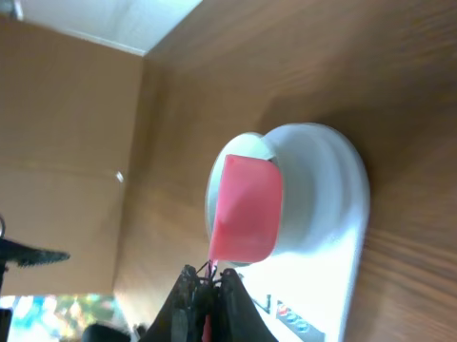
Give me the side offset to the scale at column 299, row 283, measured from the fingertips.
1. 77 millimetres left
2. 77 millimetres right
Answer:
2
How much reach is still needed along the approach axis to get level with the scale?
1. 576 millimetres
2. 230 millimetres
3. 364 millimetres
4. 146 millimetres
Answer:
4
Give the end-effector-frame move to the pink scoop, all three parts.
Answer:
11 millimetres right; 16 millimetres up; 19 millimetres forward.
